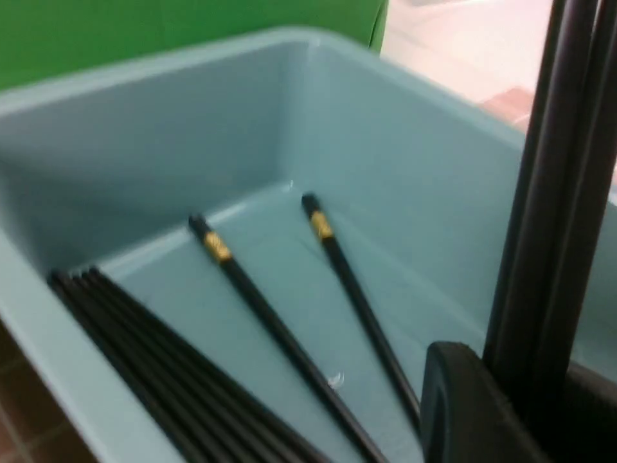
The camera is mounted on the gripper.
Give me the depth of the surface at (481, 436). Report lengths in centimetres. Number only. 8.6
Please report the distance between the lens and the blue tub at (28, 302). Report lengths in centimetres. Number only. 16.1
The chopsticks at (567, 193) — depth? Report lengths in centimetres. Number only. 9.6
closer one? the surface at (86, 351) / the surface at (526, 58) surface at (86, 351)
